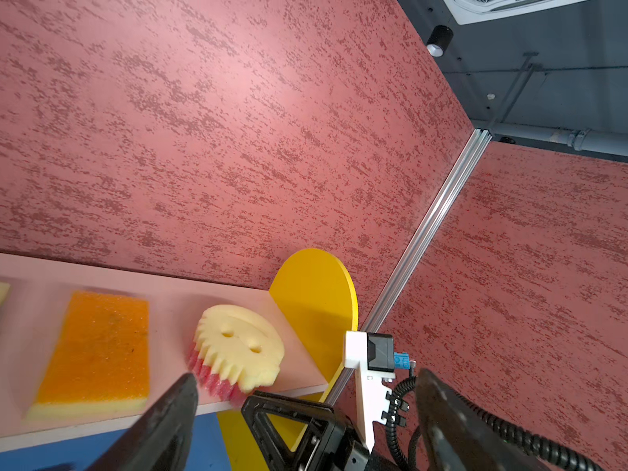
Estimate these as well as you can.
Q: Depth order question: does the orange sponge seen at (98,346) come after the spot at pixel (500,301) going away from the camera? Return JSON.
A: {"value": false}
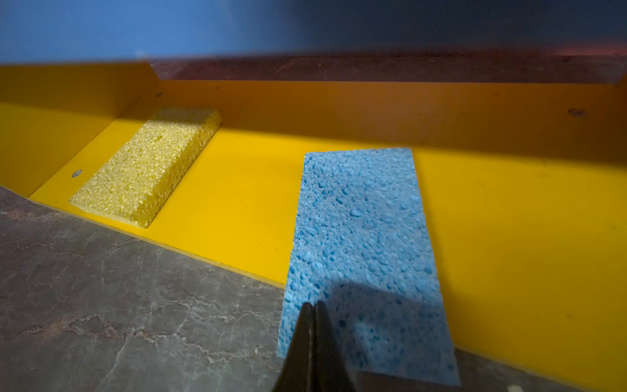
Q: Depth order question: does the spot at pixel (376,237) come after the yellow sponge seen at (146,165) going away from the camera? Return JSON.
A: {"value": false}
